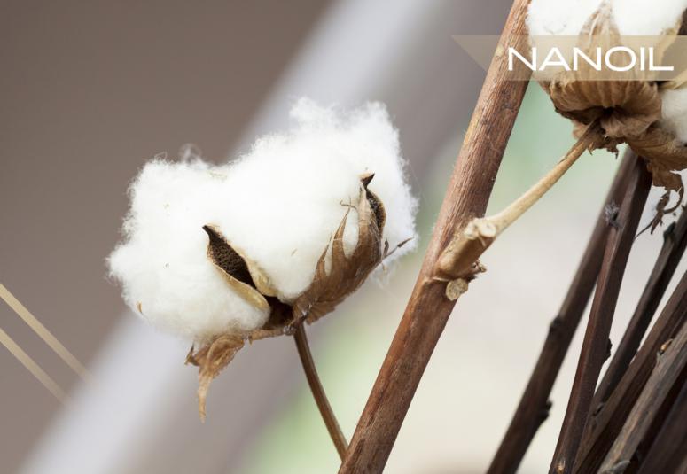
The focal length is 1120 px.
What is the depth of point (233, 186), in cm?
27.7
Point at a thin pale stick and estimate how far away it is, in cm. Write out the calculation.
Position in the image: (510, 214)
Edges: (441, 275), (598, 131)
Span in the image = sqrt((598 - 441)**2 + (275 - 131)**2) = 213 px
Actual span ~ 4.6 cm
Distance from the camera = focal length * actual span / span in the image = 1120 * 4.6 / 213 = 24.2 cm
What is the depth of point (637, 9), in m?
0.243
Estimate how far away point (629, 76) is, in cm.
24.5
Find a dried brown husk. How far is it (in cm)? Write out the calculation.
Position in the image: (303, 306)
Edges: (186, 361), (385, 217)
Span in the image = sqrt((385 - 186)**2 + (361 - 217)**2) = 246 px
Actual span ~ 6.0 cm
Distance from the camera = focal length * actual span / span in the image = 1120 * 6.0 / 246 = 27.3 cm
